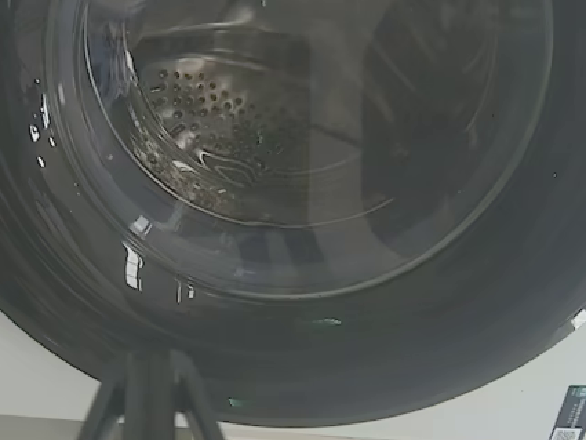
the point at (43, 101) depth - 39 cm
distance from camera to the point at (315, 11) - 39 cm
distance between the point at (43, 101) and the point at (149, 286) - 14 cm
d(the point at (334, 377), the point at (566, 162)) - 19 cm
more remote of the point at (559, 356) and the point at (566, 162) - the point at (559, 356)
